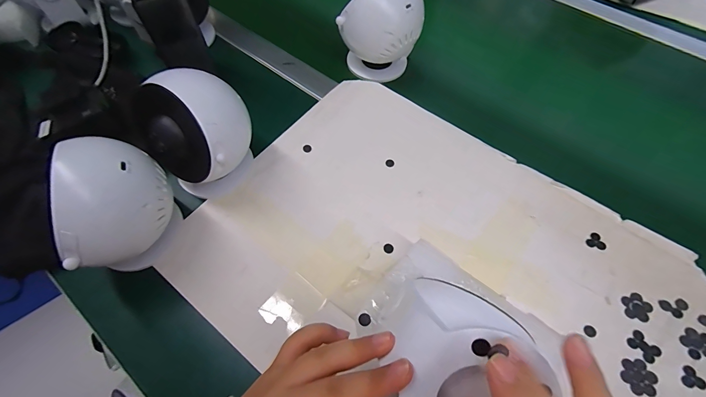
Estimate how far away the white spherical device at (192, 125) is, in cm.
33.8
